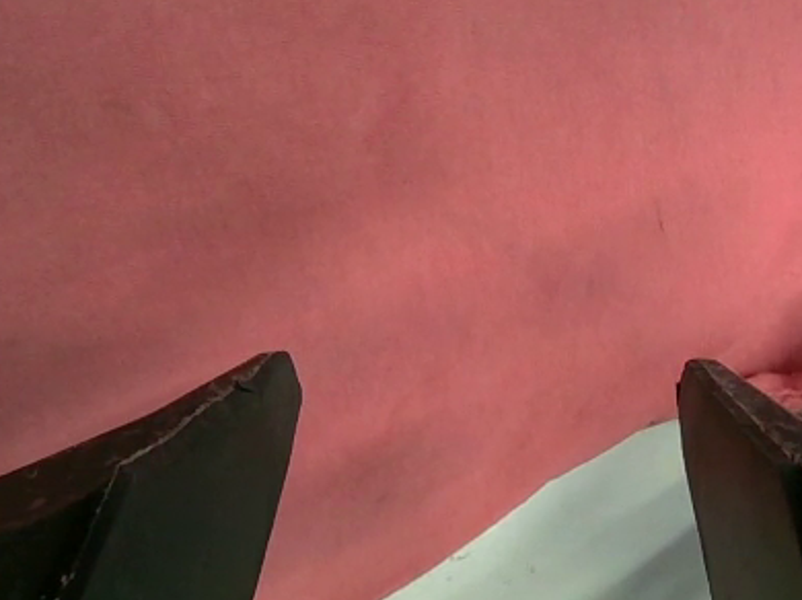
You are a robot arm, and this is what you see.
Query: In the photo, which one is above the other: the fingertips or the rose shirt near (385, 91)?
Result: the rose shirt near (385, 91)
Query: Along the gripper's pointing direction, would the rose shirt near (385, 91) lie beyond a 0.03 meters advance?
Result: yes
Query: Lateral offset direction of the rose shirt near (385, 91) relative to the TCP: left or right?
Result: left
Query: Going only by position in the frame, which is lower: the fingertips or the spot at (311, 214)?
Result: the fingertips
